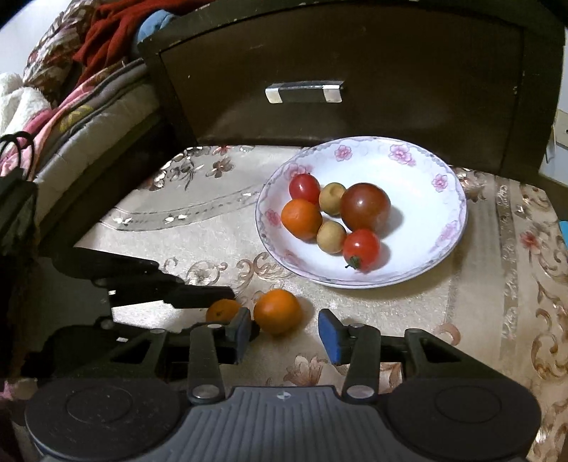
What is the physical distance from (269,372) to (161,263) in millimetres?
174

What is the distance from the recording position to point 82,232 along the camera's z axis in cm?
31.9

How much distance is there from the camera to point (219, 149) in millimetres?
374

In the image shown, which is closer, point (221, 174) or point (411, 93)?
point (411, 93)

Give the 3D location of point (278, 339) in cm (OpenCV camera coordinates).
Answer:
(-0.5, 6.5, 18.6)

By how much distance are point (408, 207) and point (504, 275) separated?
0.351 feet

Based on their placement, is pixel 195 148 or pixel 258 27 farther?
pixel 195 148

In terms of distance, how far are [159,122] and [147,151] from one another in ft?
0.206

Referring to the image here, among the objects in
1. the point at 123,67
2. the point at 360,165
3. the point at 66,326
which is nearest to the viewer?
the point at 66,326

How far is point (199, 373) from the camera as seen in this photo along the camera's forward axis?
0.063 meters

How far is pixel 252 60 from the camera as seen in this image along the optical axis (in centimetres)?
25.1

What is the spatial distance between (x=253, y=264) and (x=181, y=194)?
17.8cm

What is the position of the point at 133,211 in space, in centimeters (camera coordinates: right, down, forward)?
(-22.8, -5.9, 34.2)

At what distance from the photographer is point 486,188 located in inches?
8.25

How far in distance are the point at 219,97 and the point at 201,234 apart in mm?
202

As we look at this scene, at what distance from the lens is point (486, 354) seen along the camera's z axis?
13.0 cm

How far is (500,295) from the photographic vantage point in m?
0.151

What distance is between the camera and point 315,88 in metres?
0.236

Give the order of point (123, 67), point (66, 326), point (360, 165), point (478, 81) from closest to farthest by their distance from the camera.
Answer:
point (66, 326) → point (478, 81) → point (360, 165) → point (123, 67)

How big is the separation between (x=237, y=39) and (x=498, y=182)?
33.6cm

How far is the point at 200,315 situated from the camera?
218mm

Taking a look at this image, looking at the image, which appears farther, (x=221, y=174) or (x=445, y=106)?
(x=221, y=174)

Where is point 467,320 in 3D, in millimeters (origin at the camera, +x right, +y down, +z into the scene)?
(130, 50, 151)
